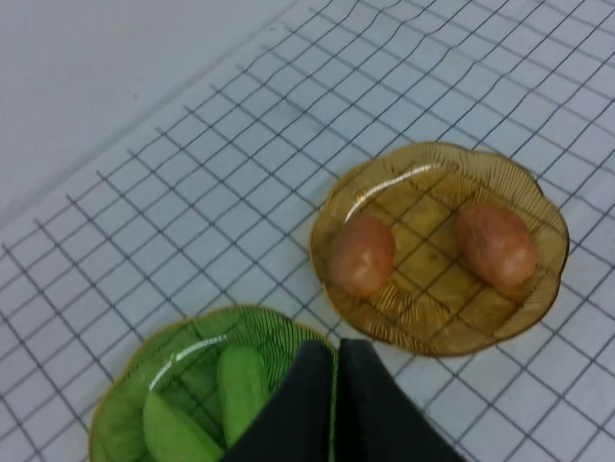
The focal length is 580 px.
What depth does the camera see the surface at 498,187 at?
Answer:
62.3 centimeters
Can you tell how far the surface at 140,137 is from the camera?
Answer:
77.4 centimeters
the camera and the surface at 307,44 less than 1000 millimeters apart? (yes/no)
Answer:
Yes
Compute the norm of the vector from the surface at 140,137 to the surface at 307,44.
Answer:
26.2 centimeters
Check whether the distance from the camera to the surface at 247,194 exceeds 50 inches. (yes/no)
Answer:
No
